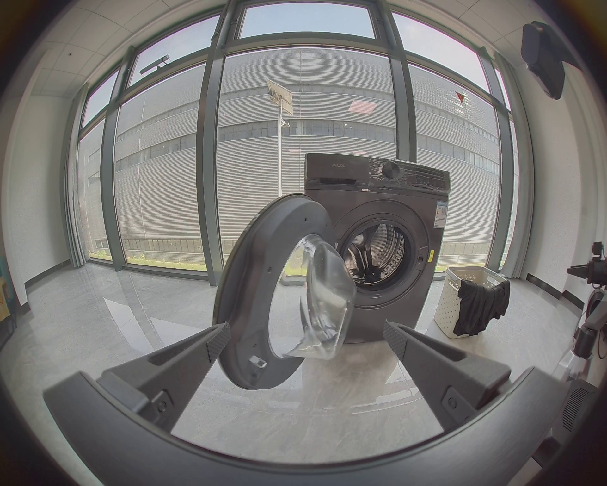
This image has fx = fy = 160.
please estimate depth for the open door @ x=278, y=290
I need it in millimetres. 255 millimetres.
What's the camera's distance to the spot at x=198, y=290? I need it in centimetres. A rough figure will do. 115 centimetres.
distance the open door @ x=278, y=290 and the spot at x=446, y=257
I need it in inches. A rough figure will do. 70 inches.
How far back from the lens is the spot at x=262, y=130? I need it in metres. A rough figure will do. 1.05 metres.
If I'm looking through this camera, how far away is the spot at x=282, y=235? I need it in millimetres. 246 millimetres.
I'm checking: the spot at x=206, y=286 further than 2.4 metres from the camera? No.
